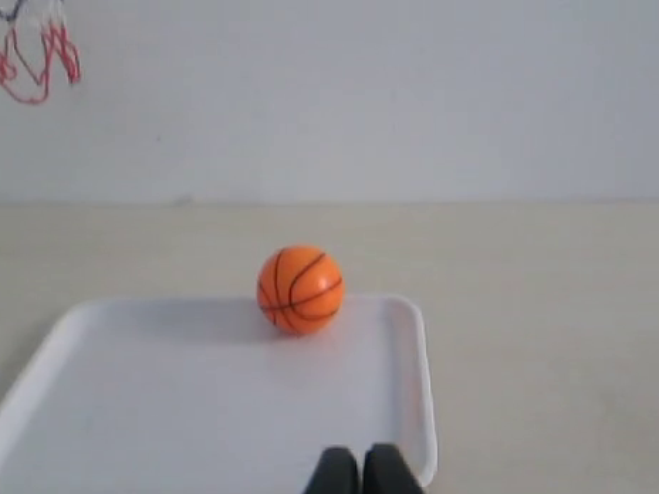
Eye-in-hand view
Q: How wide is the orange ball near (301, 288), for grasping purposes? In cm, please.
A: Just about 5.9 cm.
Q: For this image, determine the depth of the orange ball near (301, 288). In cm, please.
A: About 45.5 cm from the camera.
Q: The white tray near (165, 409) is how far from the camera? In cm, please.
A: It's about 43.1 cm away.
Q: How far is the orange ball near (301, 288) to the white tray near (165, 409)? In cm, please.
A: It's about 11.3 cm.
